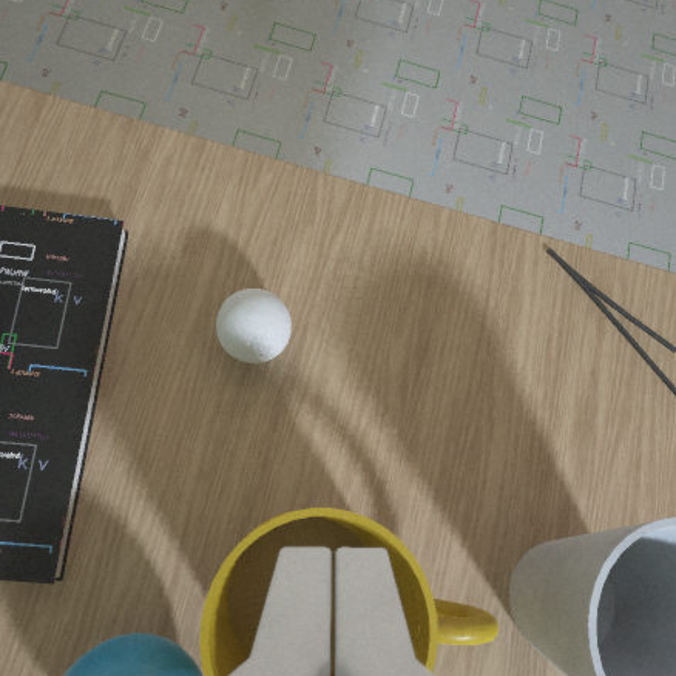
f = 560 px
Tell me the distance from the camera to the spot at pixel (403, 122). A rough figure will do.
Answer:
1.28m
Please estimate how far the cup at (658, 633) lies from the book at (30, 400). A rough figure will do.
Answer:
0.33m
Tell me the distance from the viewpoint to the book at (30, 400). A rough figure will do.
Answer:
0.28m
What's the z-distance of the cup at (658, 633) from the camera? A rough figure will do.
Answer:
0.26m
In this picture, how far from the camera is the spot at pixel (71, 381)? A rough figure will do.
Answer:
0.29m
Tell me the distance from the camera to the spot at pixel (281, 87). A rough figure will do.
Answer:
1.27m
